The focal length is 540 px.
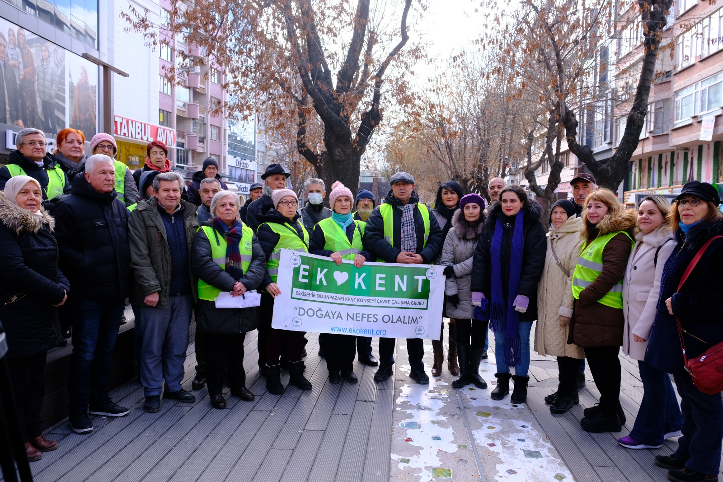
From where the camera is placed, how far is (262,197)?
559 centimetres

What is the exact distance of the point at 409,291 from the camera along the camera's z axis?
18.2ft

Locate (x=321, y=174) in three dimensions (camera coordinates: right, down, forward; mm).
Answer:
(-1077, -1803, 14672)

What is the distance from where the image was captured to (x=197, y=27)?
36.4ft

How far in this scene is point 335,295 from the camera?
548 cm

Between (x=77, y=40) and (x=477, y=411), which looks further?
(x=77, y=40)

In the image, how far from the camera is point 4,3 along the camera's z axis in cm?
1323

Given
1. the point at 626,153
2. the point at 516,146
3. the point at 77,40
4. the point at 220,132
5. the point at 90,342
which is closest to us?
the point at 90,342

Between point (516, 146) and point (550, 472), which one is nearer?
point (550, 472)

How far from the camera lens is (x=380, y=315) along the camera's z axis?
5.52 m

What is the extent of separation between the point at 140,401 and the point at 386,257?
2700 mm

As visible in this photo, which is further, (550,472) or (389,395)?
(389,395)

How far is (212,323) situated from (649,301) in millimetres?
3532

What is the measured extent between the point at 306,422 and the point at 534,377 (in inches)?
109

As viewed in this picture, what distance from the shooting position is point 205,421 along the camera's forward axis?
14.9 ft

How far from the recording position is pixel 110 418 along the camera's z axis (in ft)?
15.0

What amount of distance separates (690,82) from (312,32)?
23100 millimetres

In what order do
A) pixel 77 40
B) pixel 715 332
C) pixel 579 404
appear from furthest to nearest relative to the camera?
pixel 77 40
pixel 579 404
pixel 715 332

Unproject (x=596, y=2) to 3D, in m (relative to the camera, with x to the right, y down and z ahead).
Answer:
(5.02, -5.10, 11.52)

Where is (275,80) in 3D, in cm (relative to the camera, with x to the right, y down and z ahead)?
(-184, -344, 1156)

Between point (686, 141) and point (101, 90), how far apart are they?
25.8m

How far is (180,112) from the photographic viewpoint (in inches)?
1905

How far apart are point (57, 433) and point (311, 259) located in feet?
8.47
